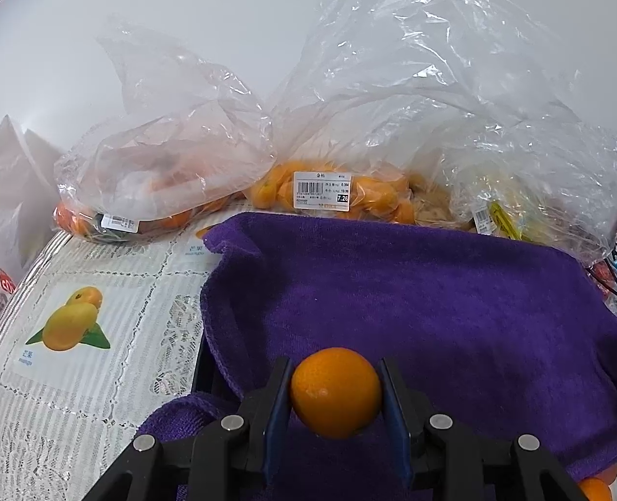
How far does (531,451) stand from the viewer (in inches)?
1.82

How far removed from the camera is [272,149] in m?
0.182

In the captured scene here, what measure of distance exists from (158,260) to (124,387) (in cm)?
11.4

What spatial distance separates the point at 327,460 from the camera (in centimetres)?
11.5

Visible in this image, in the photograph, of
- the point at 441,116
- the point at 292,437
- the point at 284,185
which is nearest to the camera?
the point at 292,437

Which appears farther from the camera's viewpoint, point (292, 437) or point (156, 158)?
point (156, 158)

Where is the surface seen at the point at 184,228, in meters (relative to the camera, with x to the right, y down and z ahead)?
(-0.117, -0.023, 0.265)

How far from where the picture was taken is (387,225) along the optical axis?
0.746 ft

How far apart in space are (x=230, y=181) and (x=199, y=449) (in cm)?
15.6

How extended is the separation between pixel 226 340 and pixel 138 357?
0.242 feet

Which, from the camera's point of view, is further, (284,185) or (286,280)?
(284,185)

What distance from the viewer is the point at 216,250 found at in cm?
17.8

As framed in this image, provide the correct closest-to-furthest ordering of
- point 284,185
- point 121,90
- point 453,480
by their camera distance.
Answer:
point 453,480 → point 121,90 → point 284,185

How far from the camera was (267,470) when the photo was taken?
0.058 metres

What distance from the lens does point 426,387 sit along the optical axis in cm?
14.9

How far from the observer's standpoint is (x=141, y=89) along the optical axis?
167 mm

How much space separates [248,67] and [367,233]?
0.853ft

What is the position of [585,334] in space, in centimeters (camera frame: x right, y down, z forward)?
(25.1, 6.7, 17.6)

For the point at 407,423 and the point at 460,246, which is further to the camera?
the point at 460,246

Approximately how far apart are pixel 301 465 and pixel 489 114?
0.187m

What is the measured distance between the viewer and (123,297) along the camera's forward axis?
19.5 centimetres

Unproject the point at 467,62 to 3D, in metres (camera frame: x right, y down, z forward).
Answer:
(0.070, -0.091, 0.104)

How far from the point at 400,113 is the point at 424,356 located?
0.184 meters
